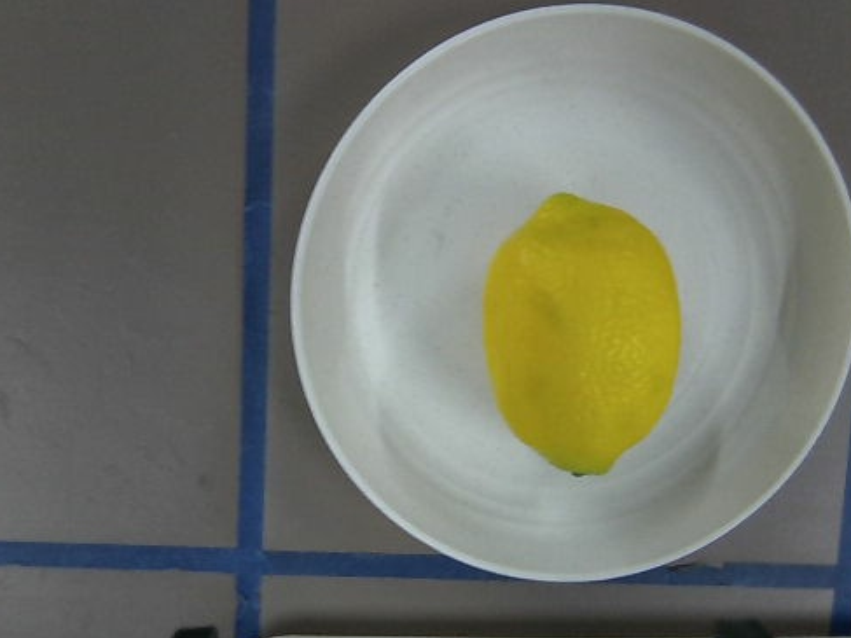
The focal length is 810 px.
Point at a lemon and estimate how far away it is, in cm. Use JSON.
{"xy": [582, 313], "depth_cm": 24.0}
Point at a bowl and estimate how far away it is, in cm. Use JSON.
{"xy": [617, 105], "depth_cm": 29.0}
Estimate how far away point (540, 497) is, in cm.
30.9
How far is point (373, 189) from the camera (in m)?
0.288
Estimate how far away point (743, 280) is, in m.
0.301
